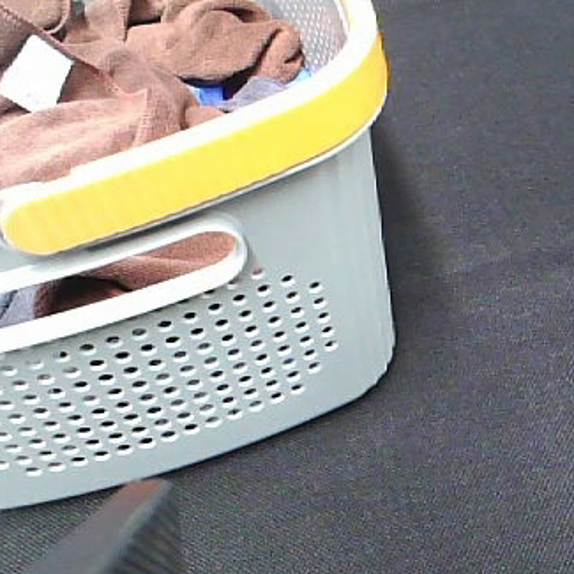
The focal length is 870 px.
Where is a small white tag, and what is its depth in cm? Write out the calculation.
Pixel: (30, 83)
Edges: (19, 104), (57, 49)
Size in the image = √((57 − 19)² + (104 − 49)²) = 67 px
True size ≈ 3.4 cm
Distance = focal length × true size ÷ size in the image = 870 × 3.4 ÷ 67 = 44.1 cm
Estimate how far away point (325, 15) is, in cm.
41.8
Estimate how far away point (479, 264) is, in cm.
49.2
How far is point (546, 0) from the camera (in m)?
0.656
